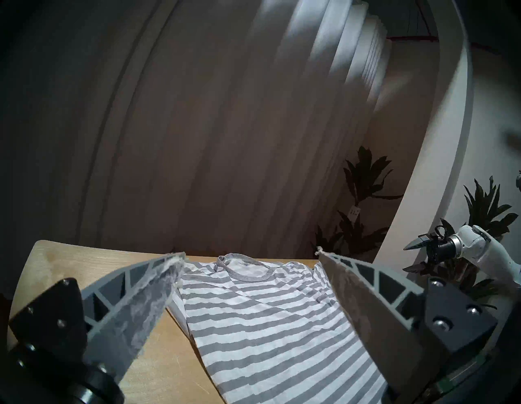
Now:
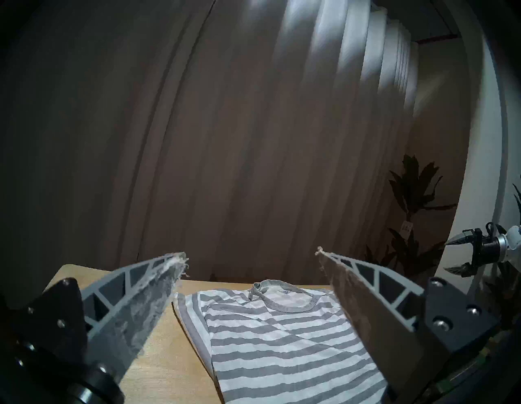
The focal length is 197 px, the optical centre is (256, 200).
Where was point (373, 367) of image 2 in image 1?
[318, 328]
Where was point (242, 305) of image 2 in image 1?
[209, 276]
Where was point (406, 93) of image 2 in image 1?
[371, 87]
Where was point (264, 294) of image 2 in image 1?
[227, 266]
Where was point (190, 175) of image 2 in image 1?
[154, 147]
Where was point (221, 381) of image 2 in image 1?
[197, 338]
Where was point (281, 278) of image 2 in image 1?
[241, 251]
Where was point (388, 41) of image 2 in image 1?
[363, 35]
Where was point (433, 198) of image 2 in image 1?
[381, 188]
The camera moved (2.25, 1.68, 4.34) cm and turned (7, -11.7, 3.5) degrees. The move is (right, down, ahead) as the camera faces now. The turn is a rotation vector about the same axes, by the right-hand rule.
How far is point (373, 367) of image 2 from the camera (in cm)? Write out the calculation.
Same point in image 1: (318, 328)
Lens distortion: too large to triangulate
Depth ≈ 28.9 cm
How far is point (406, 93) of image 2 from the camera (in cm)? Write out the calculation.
Same point in image 1: (371, 87)
Lens distortion: too large to triangulate
Depth ≈ 149.2 cm
